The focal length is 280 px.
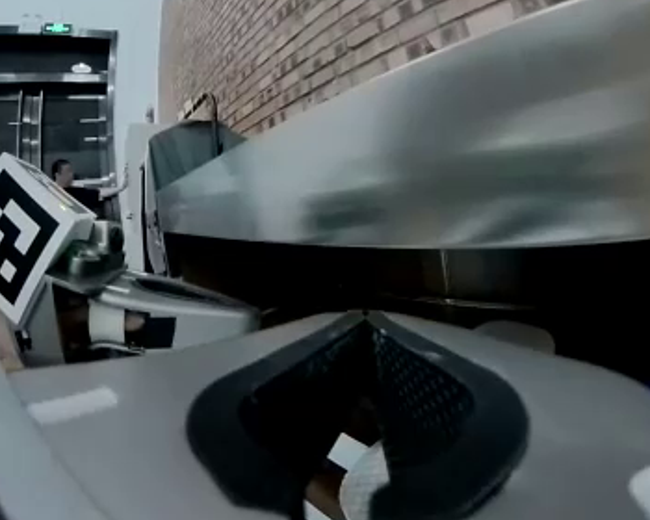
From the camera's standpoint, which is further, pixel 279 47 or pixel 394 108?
pixel 279 47

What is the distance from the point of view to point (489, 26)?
0.38 metres

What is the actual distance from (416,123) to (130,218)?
268.7 cm

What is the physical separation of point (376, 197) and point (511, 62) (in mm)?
81

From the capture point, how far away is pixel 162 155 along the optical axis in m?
0.95

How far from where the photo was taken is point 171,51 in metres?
2.13

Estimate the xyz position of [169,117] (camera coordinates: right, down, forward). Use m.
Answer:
(-1.582, -1.290, 2.399)

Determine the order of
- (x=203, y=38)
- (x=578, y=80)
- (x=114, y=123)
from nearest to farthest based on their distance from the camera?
(x=578, y=80) < (x=203, y=38) < (x=114, y=123)

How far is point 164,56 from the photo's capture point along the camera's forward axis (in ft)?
7.86

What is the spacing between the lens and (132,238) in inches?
87.33

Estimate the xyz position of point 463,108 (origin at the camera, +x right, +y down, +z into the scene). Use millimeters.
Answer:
(50, -53, 83)

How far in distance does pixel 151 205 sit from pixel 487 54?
1121 mm

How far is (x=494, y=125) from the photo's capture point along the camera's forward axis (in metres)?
0.08

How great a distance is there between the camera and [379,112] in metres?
0.11

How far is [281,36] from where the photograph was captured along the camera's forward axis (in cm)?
87.0

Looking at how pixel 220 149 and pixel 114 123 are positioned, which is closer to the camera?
pixel 220 149

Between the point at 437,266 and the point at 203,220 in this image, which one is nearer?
the point at 203,220

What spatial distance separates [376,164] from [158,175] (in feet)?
3.51

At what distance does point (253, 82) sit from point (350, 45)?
2.038ft

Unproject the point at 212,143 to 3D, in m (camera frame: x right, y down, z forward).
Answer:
(-0.476, -0.450, 1.065)

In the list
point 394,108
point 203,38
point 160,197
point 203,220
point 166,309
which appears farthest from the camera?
point 203,38

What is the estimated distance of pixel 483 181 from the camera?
8.7 cm

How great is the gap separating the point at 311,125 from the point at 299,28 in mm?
978
